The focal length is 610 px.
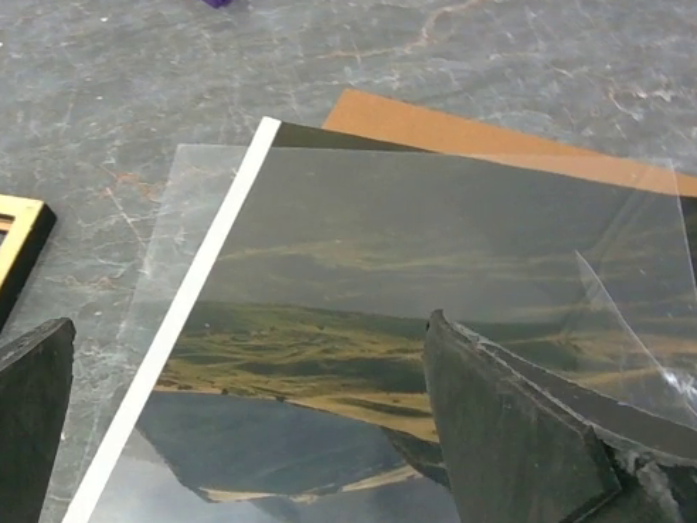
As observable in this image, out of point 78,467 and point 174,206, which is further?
point 174,206

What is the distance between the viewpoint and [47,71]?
1.538 ft

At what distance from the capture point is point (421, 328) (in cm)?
34.0

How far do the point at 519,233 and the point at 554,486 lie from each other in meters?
0.29

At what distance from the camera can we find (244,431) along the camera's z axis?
0.31 m

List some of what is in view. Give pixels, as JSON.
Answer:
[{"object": "clear sheet", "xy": [648, 224]}]

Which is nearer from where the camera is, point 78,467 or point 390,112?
point 78,467

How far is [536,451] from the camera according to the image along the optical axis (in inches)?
3.73

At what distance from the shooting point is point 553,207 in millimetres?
373

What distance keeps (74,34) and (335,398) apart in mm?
386

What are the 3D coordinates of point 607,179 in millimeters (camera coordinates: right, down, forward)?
(147, -48, 381)

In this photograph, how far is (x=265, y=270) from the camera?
0.36 meters

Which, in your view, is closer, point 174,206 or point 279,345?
point 279,345

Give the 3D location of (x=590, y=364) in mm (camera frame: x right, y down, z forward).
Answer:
(119, 52, 327)

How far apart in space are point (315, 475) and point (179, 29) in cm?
36.8

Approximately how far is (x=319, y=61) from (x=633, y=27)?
216mm

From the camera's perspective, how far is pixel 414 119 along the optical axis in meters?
0.42

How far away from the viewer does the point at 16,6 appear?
0.52 m
